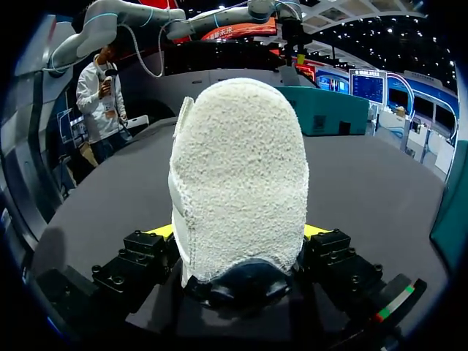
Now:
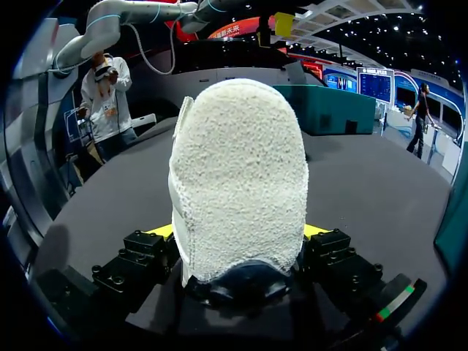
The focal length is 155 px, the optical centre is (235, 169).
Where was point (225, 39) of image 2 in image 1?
[218, 40]
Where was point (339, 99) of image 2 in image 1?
[333, 101]
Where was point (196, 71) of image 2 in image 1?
[189, 72]
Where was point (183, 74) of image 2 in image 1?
[175, 76]
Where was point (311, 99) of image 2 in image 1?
[305, 101]
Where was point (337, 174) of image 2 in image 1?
[332, 174]
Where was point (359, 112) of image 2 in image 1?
[352, 114]
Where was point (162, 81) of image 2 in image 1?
[154, 83]
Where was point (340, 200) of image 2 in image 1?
[336, 199]
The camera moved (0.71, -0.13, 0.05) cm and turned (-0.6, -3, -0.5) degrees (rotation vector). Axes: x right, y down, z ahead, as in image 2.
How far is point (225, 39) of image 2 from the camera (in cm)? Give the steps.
Same point in image 1: (218, 40)
Lens distortion: too large to triangulate
Depth ≈ 189.4 cm
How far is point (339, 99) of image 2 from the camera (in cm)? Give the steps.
Same point in image 1: (333, 101)
Lens distortion: too large to triangulate
Depth ≈ 33.7 cm
